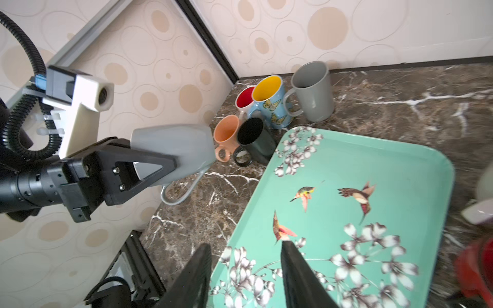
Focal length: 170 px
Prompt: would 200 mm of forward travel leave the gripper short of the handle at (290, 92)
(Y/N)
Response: Y

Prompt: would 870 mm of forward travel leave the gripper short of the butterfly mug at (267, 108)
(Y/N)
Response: N

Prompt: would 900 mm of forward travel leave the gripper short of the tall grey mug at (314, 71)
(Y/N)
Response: N

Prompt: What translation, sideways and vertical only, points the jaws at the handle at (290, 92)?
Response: 102 mm right and 25 mm up, roughly.

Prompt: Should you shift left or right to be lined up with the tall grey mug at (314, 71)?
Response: Confirmed: right.

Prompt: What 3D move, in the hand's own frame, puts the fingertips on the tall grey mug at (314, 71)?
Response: Move the gripper 158 mm right, 67 mm up and 383 mm forward.

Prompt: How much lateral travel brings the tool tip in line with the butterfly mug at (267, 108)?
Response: Best guess: 53 mm right.

